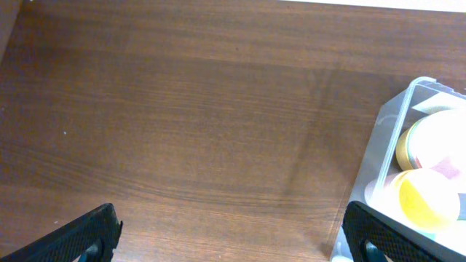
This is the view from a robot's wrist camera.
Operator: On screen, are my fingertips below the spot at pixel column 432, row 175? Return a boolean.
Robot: True
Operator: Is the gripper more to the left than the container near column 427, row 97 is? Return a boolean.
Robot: True
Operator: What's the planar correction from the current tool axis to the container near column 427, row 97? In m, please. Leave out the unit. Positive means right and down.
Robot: [0.301, 0.041]
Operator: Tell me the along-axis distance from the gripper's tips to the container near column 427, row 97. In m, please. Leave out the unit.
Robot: 0.281
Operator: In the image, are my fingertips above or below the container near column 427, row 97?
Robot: Below
